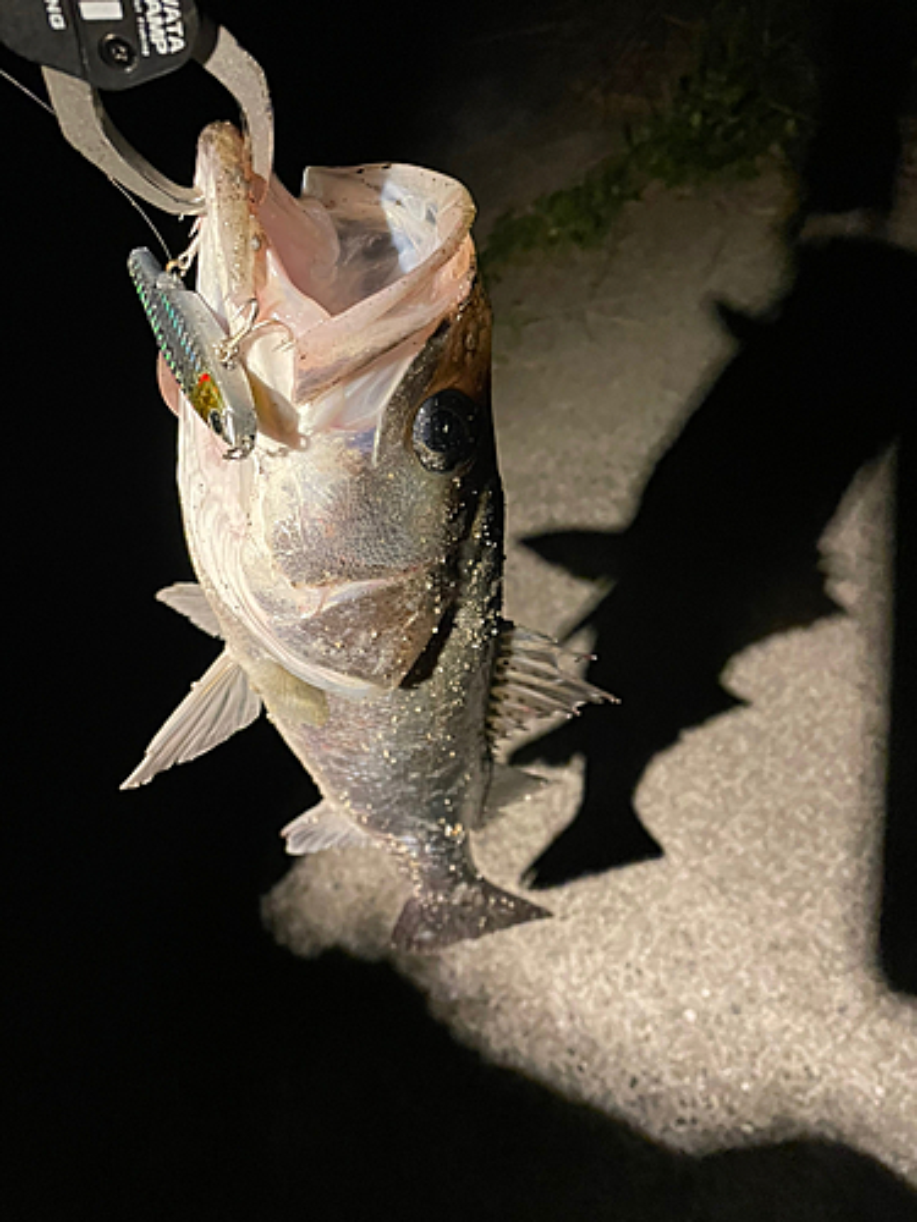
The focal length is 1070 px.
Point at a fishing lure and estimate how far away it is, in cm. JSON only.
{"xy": [196, 353], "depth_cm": 31.8}
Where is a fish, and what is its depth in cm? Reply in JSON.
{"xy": [360, 526], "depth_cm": 38.7}
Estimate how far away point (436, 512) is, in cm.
39.7
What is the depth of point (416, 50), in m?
0.559
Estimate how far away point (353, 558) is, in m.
0.396
